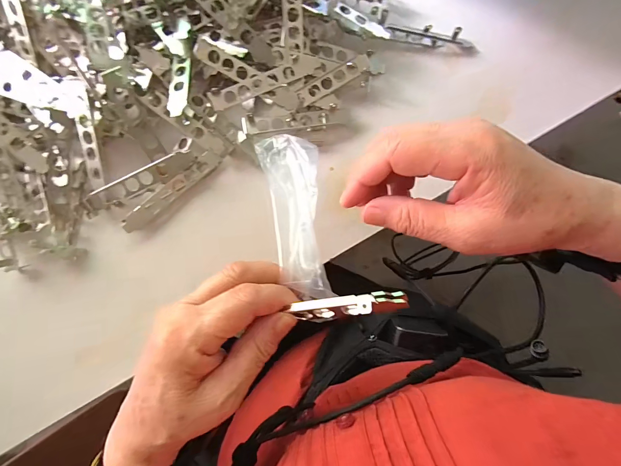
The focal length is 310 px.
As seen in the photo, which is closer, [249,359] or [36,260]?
[249,359]

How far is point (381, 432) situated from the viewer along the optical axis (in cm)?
19.6

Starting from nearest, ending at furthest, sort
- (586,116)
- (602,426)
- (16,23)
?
(602,426)
(16,23)
(586,116)

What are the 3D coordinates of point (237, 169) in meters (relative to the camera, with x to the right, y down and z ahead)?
(-0.080, -0.070, 0.342)

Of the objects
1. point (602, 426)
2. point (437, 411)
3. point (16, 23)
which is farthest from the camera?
point (16, 23)

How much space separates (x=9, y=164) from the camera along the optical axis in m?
0.312

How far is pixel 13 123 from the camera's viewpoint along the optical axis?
0.311m

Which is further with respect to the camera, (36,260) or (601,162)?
(601,162)

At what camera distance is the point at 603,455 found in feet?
0.494

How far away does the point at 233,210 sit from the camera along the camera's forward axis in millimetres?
345

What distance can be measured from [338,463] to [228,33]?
0.374 metres

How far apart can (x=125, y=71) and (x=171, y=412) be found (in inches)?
11.91

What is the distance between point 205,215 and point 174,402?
199 millimetres

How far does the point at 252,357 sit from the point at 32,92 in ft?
1.092

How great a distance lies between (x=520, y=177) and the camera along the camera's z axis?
166 mm

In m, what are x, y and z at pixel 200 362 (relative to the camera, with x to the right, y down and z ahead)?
(-0.064, 0.075, 0.181)

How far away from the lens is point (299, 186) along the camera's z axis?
273mm

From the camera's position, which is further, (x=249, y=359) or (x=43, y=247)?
(x=43, y=247)

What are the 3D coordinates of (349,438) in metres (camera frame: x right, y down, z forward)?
(0.025, 0.131, 0.199)

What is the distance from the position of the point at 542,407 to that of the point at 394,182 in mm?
169

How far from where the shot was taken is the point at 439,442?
18.2 cm

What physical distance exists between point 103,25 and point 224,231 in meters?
0.221

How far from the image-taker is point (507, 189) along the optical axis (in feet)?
0.550
